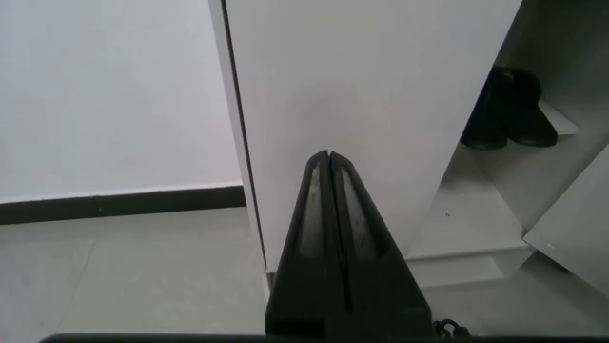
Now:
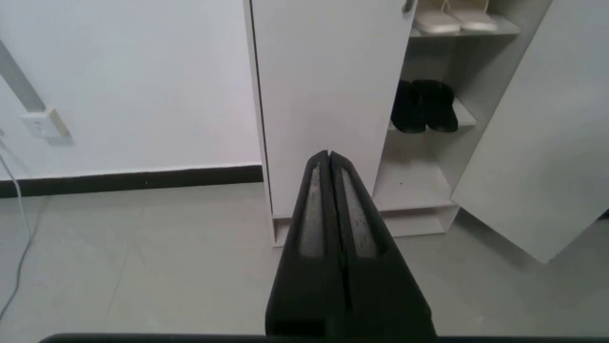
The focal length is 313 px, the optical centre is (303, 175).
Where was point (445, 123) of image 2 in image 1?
[534, 133]
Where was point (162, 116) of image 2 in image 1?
[108, 122]
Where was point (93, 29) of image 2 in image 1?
out of view
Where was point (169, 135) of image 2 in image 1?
[123, 148]
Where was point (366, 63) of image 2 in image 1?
[440, 21]
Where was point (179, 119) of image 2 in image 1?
[133, 126]
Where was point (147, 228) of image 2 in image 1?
[96, 274]
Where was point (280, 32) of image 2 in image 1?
out of view
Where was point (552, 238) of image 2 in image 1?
out of view
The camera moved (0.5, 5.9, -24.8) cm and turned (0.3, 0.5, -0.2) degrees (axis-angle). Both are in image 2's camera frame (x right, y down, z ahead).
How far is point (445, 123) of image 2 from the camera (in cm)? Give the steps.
Same point in image 1: (534, 133)
Lens distortion: small
With the camera's turn undone = (534, 133) rotated by (-0.3, -0.5, 0.2) degrees = (530, 136)
Shift in x = 530 - 445 = 85 px
Pixels from centre = 530 - 303 = 227 px
Depth = (focal length * move right - pixels from centre * move ahead) / shift = (313 * 0.5 - 227 * (-24.8)) / 85 = (156.5 - (-5629.6)) / 85 = 5786.1 / 85 = 68.1 cm
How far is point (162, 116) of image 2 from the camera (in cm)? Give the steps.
Same point in image 1: (108, 122)
Lens distortion: small
With the camera's turn undone = (108, 122) rotated by (-0.3, -0.5, 0.2) degrees = (105, 123)
Shift in x = 105 - 162 = -57 px
Pixels from centre = 105 - 303 = -198 px
Depth = (focal length * move right - pixels from centre * move ahead) / shift = (313 * 0.5 - (-198) * (-24.8)) / (-57) = (156.5 - 4910.4) / (-57) = -4753.9 / (-57) = 83.4 cm
